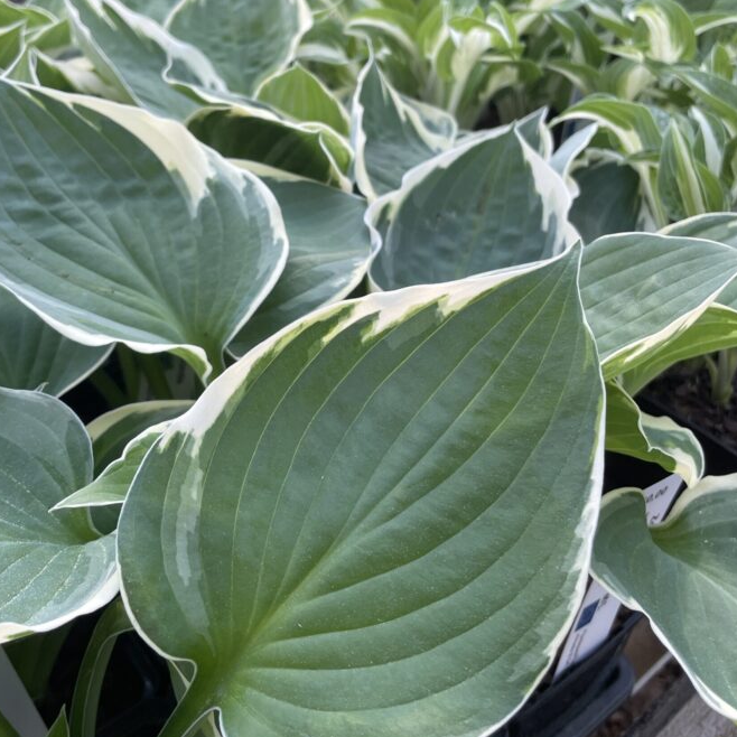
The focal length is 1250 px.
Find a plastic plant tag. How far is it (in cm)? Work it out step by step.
Pixel: (602, 598)
Endpoints: (556, 678), (675, 474)
Span in pixels = sqrt((675 - 556)**2 + (678 - 474)**2) = 236 px
Real span ~ 8.9 cm
Distance = focal length * real span / span in pixels = 1250 * 8.9 / 236 = 47.1 cm
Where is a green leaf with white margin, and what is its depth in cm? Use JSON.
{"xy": [375, 530], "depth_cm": 33.2}
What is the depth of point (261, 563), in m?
0.338
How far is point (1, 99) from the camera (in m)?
0.438
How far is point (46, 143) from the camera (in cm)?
44.4
